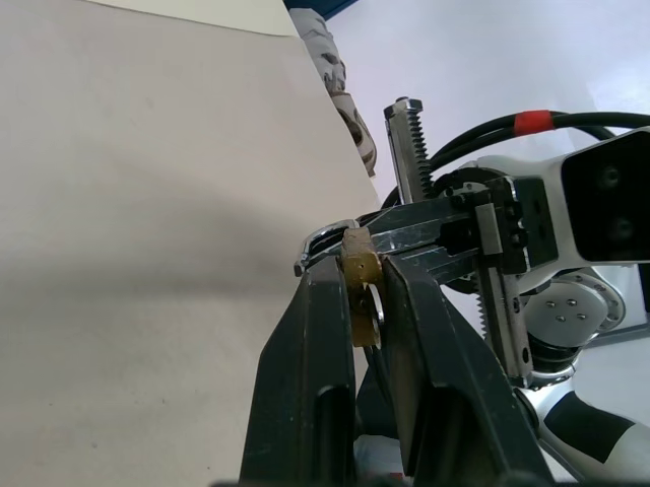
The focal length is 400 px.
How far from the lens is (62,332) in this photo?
0.590 feet

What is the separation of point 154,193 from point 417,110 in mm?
178

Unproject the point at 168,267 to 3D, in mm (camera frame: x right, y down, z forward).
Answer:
(-96, 13, 245)

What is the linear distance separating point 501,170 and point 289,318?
124 mm

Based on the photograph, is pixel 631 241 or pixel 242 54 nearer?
pixel 631 241

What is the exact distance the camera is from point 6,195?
181mm

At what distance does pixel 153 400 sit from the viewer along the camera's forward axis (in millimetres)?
205

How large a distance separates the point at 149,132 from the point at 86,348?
0.154m

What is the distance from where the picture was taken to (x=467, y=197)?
0.147m

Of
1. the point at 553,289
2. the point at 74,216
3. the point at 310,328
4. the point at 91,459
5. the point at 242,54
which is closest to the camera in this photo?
the point at 310,328

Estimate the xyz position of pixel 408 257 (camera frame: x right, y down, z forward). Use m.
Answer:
(0.028, 0.004, 0.132)

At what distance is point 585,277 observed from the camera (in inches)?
8.99

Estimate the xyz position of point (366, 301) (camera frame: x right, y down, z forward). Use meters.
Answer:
(0.010, 0.013, 0.096)

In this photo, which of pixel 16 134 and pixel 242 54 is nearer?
pixel 16 134

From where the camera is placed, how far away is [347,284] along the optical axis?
0.096m

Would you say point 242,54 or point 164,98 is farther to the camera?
point 242,54

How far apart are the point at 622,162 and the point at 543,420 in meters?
0.264

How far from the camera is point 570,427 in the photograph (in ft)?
1.009

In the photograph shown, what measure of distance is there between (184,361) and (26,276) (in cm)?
9.2

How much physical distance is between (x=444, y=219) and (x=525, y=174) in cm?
4.4

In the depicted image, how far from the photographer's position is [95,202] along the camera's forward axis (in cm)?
21.9

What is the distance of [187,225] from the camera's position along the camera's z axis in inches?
10.69

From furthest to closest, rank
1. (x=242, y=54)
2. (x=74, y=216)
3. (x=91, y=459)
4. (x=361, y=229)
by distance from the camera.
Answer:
(x=242, y=54)
(x=74, y=216)
(x=91, y=459)
(x=361, y=229)
